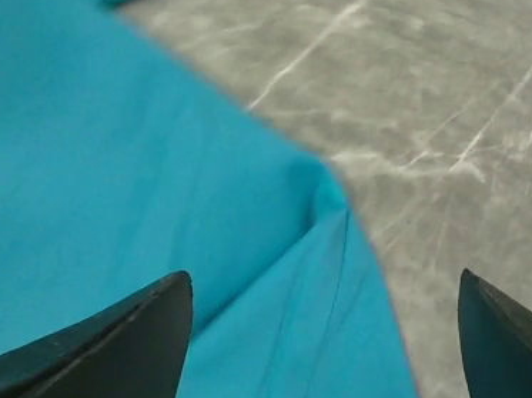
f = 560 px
Where's the teal cloth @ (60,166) relative to the claw, left or right? Tell me briefly.

Easy: left.

Say the depth of the teal cloth. Tell me briefly.

About 32.0 cm from the camera.

